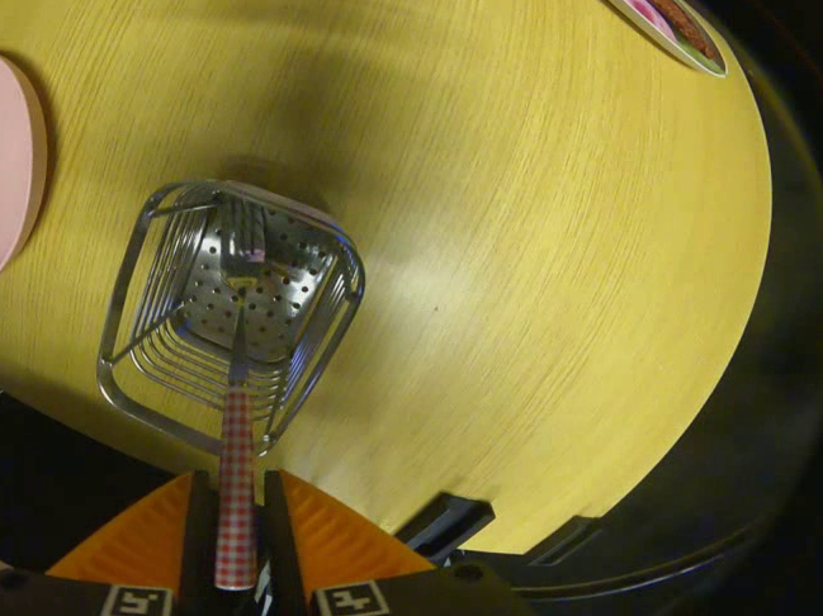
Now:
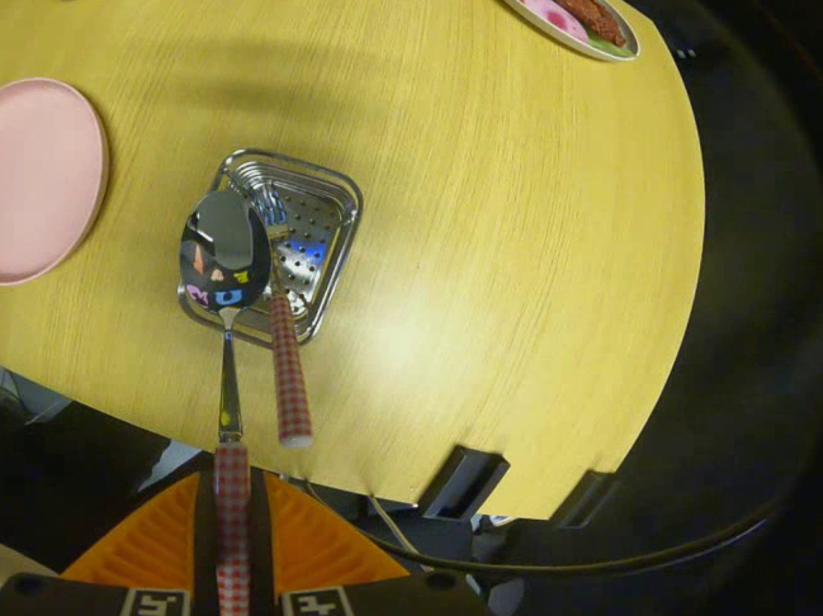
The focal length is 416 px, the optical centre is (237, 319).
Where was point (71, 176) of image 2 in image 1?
[9, 163]
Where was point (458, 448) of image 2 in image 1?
[444, 495]
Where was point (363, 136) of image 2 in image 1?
[388, 118]
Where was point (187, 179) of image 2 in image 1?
[144, 168]
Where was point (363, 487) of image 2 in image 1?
hidden
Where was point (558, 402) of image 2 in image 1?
[564, 458]
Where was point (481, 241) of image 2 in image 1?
[523, 277]
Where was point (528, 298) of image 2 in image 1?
[562, 349]
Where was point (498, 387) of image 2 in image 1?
[503, 441]
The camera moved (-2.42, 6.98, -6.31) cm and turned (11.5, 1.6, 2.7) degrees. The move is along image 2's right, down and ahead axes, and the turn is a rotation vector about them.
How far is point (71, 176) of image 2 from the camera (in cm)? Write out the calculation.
In image 1: (9, 163)
Lens distortion: too large to triangulate
Depth ≈ 29.9 cm
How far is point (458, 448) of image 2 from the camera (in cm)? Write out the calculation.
In image 1: (444, 495)
Lens distortion: too large to triangulate
Depth ≈ 28.2 cm
